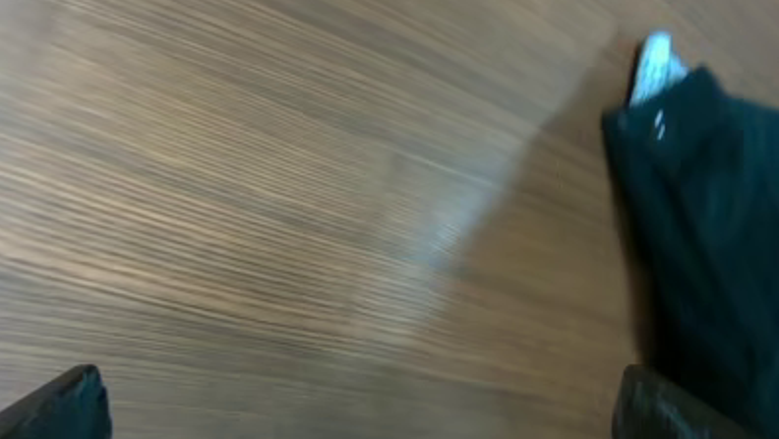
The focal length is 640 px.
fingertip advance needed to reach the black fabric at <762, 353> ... 8.7 inches
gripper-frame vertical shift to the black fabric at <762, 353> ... down by 7.6 inches
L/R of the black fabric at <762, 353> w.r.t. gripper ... right
